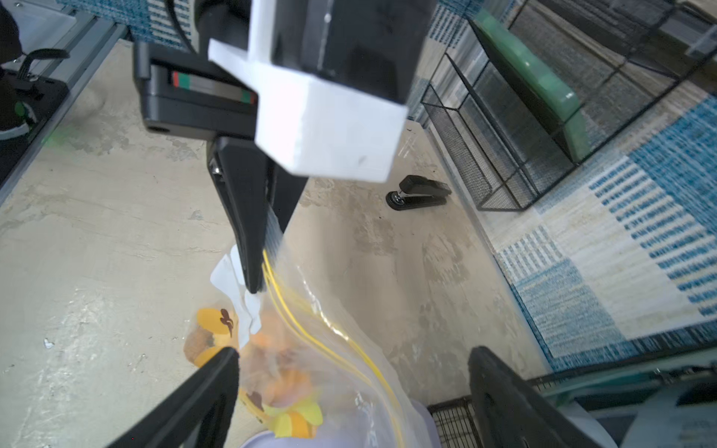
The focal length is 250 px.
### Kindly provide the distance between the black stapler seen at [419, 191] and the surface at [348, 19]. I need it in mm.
448 mm or so.

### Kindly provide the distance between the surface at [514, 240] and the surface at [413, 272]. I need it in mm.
257 mm or so.

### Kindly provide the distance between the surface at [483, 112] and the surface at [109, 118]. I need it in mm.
721 mm or so.

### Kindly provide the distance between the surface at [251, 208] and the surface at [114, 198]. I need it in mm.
308 mm or so.

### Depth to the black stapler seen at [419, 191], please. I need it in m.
Around 0.487 m.

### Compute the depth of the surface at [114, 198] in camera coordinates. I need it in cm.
31.5 cm or so.

